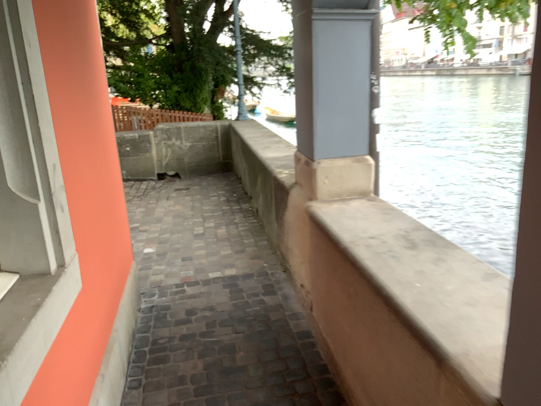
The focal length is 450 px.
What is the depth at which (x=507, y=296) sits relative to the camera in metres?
1.27

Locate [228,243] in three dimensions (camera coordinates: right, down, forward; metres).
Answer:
(-0.32, 0.34, 3.90)

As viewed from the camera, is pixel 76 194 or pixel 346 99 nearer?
pixel 76 194

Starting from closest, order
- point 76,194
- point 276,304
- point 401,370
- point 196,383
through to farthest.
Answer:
point 401,370 < point 76,194 < point 196,383 < point 276,304

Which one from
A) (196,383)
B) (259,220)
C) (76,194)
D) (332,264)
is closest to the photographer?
(76,194)

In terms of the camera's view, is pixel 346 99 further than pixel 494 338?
Yes

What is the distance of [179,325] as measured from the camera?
8.54 ft

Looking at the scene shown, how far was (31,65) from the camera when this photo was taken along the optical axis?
4.62ft

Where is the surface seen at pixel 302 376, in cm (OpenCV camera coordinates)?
(17, 81, 212)

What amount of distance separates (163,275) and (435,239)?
2.09m

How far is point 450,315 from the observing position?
4.18ft

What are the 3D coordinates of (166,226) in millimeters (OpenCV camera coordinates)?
(-975, 227, 4469)

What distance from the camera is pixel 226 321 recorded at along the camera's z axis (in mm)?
2621

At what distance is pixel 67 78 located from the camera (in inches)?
71.3

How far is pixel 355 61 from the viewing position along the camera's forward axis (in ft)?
8.05

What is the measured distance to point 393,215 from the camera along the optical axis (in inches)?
84.9

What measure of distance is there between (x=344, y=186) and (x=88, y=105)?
4.45 ft

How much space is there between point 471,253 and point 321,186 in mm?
958

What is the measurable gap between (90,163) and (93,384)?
0.93 m

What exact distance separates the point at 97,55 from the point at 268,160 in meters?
1.63

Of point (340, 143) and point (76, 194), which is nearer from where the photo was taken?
point (76, 194)

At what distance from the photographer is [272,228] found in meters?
3.45

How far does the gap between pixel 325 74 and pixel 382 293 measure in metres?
1.31
